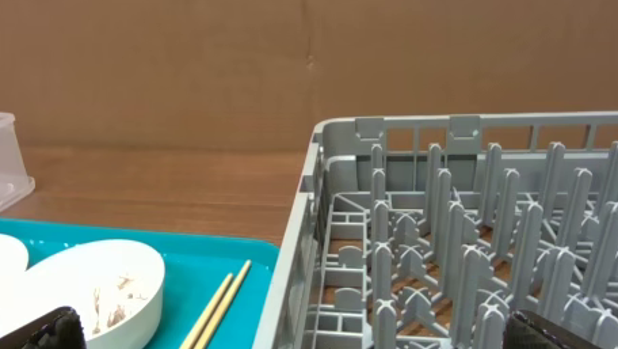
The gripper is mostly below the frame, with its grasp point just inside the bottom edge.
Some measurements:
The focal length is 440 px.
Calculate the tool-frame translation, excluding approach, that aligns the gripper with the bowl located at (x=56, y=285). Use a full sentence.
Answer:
The sideways and vertical offset from the gripper's axis to the bowl located at (x=56, y=285) is 19cm to the left and 16cm down.
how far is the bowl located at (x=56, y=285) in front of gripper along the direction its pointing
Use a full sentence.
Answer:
The gripper's remaining advance to be level with the bowl located at (x=56, y=285) is 21cm.
